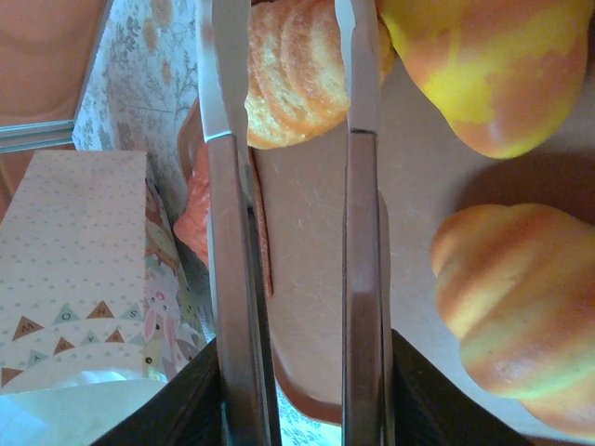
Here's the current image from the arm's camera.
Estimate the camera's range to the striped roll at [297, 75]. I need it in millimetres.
150
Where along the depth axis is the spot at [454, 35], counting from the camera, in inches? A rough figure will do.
4
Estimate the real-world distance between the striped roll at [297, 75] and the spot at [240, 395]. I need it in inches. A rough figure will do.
5
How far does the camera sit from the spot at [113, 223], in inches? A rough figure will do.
13
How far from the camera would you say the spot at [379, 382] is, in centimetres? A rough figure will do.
7
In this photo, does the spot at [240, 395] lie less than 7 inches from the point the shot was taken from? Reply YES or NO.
YES
